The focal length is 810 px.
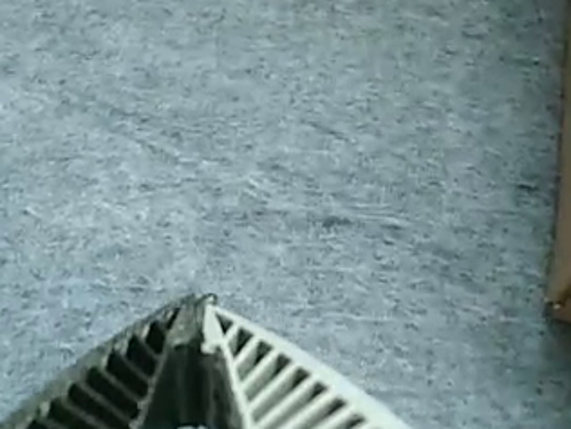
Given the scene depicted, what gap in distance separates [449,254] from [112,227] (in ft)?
0.294

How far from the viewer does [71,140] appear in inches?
9.00

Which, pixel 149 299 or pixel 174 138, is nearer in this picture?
pixel 149 299

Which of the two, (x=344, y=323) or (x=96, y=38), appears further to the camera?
(x=96, y=38)

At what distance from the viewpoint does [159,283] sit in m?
0.207

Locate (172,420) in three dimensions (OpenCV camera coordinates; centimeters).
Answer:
(-1.6, 2.9, 11.6)

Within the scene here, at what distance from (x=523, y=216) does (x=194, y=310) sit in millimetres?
132

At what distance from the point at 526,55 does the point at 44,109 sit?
0.494 feet

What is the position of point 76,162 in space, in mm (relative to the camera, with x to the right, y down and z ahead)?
(-58, -15, 225)

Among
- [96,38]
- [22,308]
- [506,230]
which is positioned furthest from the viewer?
[96,38]

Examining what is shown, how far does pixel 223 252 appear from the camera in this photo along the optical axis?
213 millimetres

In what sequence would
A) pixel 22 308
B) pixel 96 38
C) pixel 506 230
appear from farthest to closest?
pixel 96 38 > pixel 506 230 > pixel 22 308

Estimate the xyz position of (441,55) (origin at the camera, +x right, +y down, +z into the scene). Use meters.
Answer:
(0.049, -0.050, 0.258)

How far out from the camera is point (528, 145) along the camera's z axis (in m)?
0.241

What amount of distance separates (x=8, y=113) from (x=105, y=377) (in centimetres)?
14.5

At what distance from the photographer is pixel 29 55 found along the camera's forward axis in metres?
0.244

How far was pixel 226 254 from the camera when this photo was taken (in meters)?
0.213

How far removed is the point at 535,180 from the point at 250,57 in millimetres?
92

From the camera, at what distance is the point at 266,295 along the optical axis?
20.7cm

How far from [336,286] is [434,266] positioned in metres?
0.027

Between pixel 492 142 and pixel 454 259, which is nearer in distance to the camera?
pixel 454 259

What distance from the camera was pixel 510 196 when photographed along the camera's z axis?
231mm

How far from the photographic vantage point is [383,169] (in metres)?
0.232
